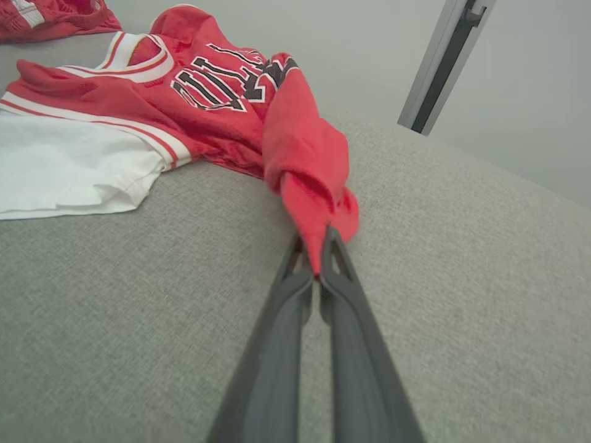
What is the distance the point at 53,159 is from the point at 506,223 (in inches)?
13.59

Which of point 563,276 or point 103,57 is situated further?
point 103,57

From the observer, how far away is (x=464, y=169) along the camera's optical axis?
12.22 inches

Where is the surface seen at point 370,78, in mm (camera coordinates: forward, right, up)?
(649, 166, 316)

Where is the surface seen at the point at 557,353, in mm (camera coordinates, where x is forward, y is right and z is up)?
(159, 152, -77)

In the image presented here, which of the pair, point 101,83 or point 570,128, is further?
point 570,128

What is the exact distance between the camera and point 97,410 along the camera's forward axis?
0.402 feet

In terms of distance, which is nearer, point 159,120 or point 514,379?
point 514,379

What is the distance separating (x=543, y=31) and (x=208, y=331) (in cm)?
67.7

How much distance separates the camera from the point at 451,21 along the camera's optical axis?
0.527 meters

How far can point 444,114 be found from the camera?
61.7cm

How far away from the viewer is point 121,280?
6.26 inches

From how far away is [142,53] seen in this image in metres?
0.307

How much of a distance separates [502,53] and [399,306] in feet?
1.940

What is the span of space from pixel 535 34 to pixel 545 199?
0.373 metres

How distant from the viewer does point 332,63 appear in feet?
2.214

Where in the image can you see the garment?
(309, 178)

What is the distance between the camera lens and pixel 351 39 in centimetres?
62.8
